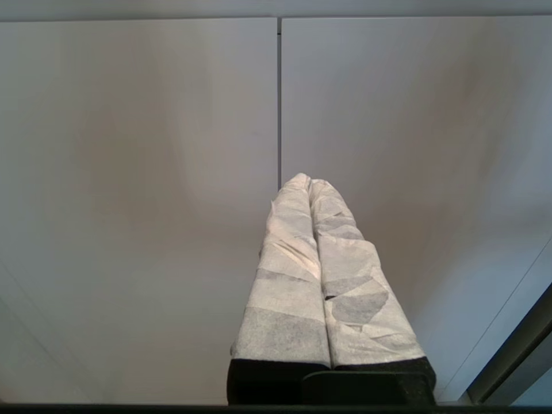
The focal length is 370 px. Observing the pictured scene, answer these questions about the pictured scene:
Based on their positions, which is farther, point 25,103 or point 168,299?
point 168,299

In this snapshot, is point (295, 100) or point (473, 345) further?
point (473, 345)

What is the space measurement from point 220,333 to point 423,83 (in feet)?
1.943

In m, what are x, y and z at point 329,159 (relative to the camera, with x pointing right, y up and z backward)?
(0.068, 0.063, -0.499)

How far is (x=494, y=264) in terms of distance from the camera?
685 mm

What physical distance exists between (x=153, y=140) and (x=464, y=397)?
45.58 inches

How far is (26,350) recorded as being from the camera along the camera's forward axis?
2.318ft

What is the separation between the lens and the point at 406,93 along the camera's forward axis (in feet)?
1.462

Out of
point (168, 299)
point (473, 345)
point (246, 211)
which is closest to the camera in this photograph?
point (246, 211)

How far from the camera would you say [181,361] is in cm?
84.0

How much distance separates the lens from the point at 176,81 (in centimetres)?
41.2

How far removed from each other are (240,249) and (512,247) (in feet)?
1.542

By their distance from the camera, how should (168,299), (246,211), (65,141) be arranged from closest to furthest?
1. (65,141)
2. (246,211)
3. (168,299)

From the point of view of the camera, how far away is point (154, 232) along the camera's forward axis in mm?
561

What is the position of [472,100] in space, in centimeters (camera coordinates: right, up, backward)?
(23.5, 12.8, -45.9)

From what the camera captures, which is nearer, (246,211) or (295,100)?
(295,100)

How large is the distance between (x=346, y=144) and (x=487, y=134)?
0.186 m

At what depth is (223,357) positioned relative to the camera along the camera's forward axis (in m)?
0.844

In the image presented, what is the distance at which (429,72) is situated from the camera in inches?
16.99

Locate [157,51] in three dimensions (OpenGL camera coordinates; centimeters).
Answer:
(-12.3, 16.0, -38.9)

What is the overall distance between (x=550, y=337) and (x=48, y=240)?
971 mm

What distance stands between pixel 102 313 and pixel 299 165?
1.531 ft

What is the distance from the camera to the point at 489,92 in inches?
17.88
